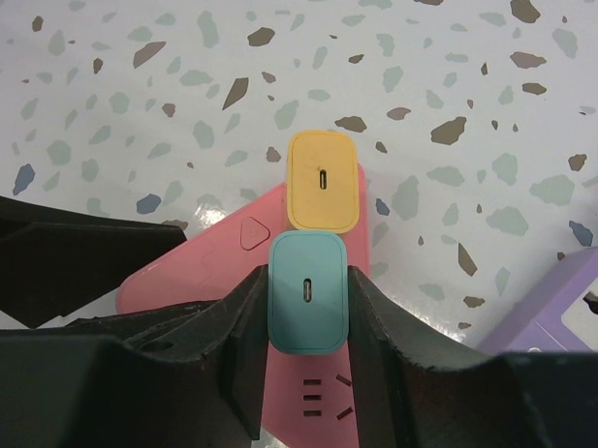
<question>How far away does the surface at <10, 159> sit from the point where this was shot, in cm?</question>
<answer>25.5 centimetres</answer>
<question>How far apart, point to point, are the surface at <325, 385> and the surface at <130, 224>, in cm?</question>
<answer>11.0 centimetres</answer>
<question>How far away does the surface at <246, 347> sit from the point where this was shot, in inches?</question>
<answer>3.8 inches</answer>
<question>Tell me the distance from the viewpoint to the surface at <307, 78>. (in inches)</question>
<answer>9.7 inches</answer>
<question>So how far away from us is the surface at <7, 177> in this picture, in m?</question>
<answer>0.251 metres</answer>
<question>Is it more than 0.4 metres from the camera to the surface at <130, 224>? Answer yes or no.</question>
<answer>No</answer>
